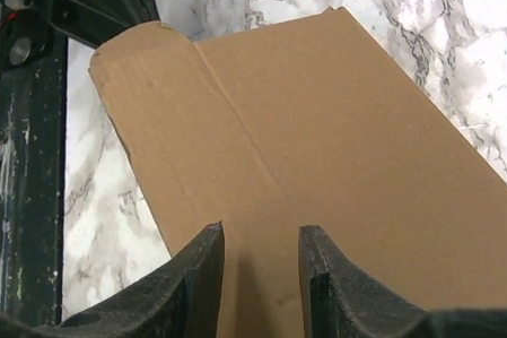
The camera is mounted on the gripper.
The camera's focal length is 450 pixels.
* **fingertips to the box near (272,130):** 2.2 in
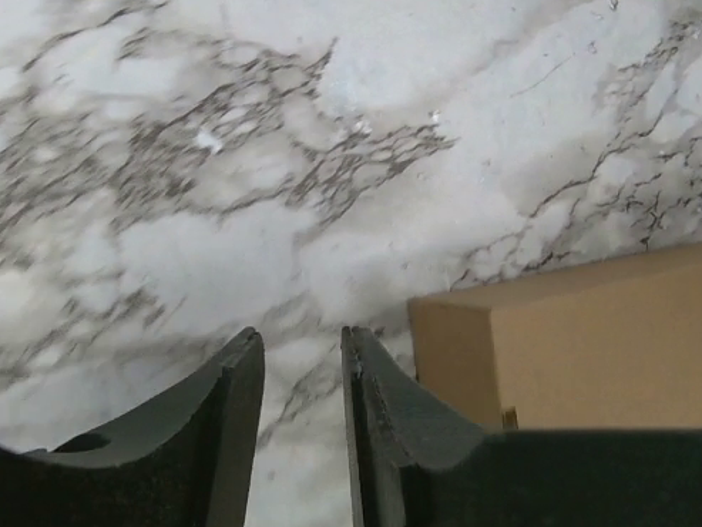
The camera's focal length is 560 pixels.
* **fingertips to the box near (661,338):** 4.7 in
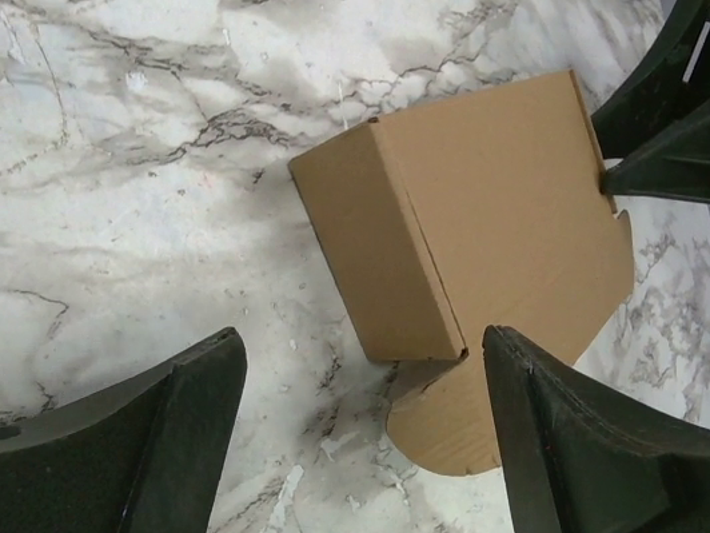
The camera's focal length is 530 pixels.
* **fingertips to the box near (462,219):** 3.0 in
